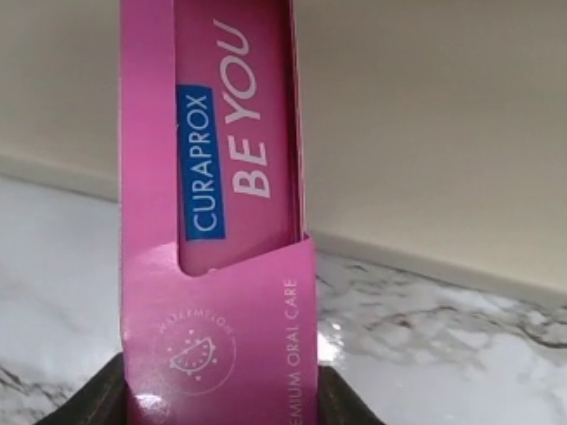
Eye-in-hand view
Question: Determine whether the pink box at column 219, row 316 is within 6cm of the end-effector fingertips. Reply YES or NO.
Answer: YES.

